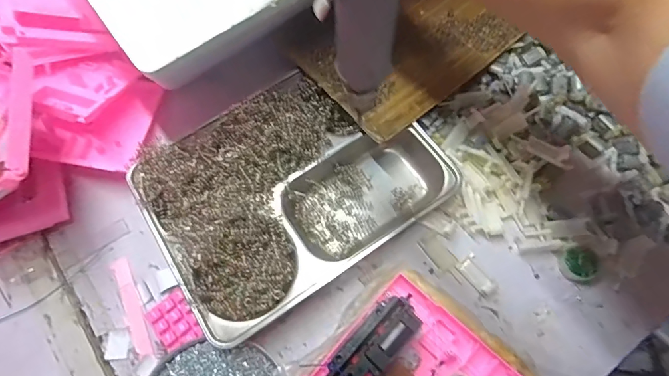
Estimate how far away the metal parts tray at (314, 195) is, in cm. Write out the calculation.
Edges: (181, 290), (422, 129)
Physical span: about 29.4 cm
Apparent span = sqrt((422 - 181)^2 + (290 - 129)^2) = 290 px
Focal length: about 410 px
Distance from the camera = focal length * physical span / apparent span = 410 * 29.4 / 290 = 41.6 cm
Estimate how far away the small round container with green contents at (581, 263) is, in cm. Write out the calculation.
Edges: (559, 265), (599, 265)
Physical span: about 3.9 cm
Apparent span = 599 - 559 = 40 px
Distance from the camera = focal length * physical span / apparent span = 410 * 3.9 / 40 = 40.0 cm
